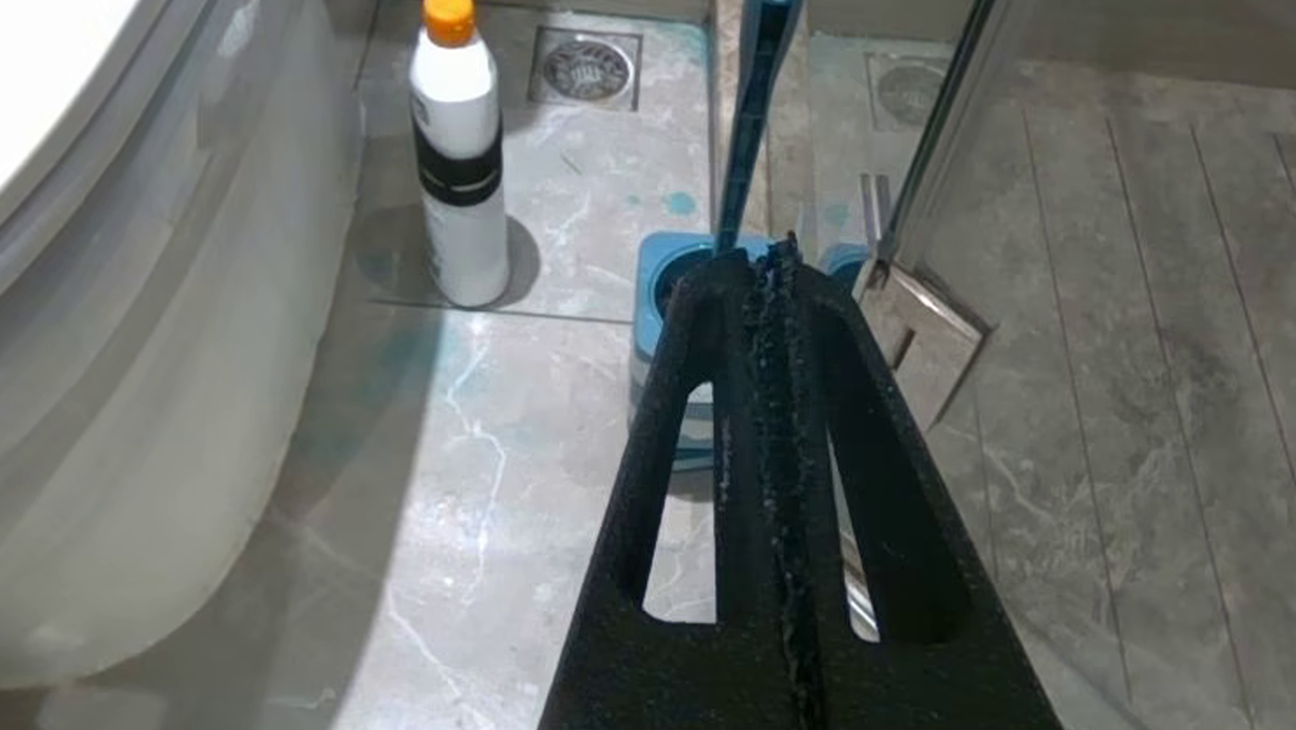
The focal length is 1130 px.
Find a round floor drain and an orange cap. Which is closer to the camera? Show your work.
Round floor drain: pixel (585, 67), depth: about 106.9 cm
Orange cap: pixel (445, 0), depth: about 71.2 cm
Comparison: 71.2 < 106.9
Answer: orange cap
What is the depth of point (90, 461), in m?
0.532
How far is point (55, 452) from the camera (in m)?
0.471
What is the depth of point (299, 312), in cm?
84.2
